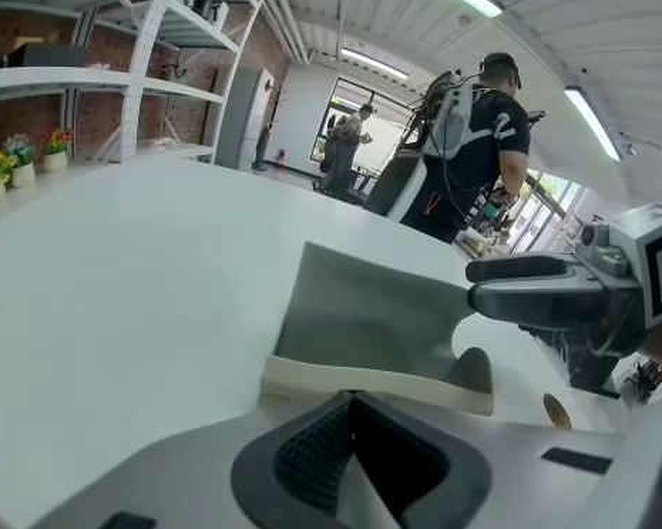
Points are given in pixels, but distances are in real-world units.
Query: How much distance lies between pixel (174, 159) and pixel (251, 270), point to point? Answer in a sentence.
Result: The Euclidean distance from pixel (174, 159) to pixel (251, 270) measures 18.6 inches.
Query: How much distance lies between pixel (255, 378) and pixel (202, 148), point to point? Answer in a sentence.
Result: The Euclidean distance from pixel (255, 378) to pixel (202, 148) measures 79.5 inches.
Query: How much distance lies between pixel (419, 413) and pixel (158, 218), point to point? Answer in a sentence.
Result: The Euclidean distance from pixel (419, 413) to pixel (158, 218) measures 12.1 inches.
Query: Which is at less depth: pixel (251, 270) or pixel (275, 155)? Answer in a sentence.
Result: Of pixel (275, 155) and pixel (251, 270), the one nearer the lens is pixel (251, 270).
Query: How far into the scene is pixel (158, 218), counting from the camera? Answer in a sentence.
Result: From the lens, pixel (158, 218) is about 8.7 inches away.
